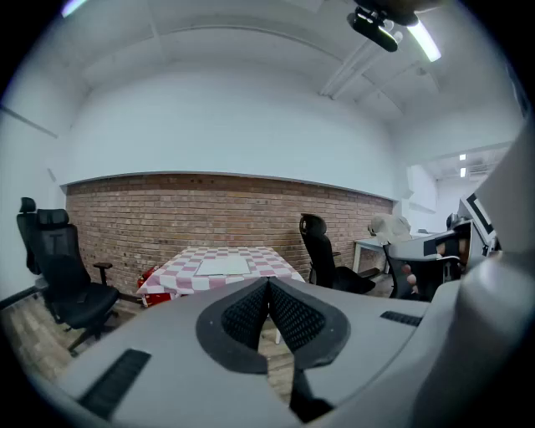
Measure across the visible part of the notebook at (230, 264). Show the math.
Physical size ≈ 29.9 cm
Edge pixels: (199, 266), (248, 264)
Size in the image = √((248 - 199)² + (266 - 264)²) = 49 px
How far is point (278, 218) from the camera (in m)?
1.277
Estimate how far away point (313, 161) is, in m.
1.226
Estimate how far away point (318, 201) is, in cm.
139.3
